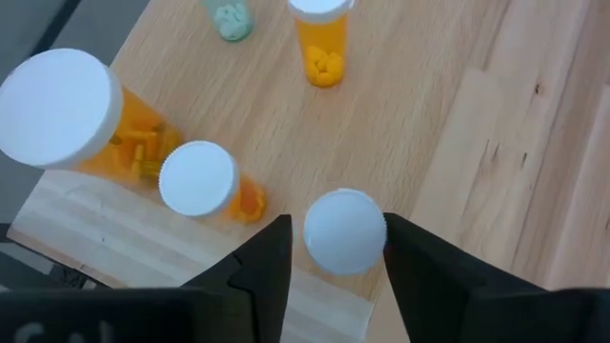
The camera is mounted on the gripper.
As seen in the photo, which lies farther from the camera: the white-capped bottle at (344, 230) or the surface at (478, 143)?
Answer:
The surface at (478, 143)
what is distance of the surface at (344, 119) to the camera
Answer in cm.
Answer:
17.1 cm
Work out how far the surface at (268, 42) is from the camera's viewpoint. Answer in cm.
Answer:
18.7 cm
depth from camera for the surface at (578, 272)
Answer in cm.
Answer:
27.5 cm
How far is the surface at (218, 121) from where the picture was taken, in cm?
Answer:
17.7 cm
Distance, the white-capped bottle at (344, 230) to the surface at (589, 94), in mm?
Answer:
366 mm
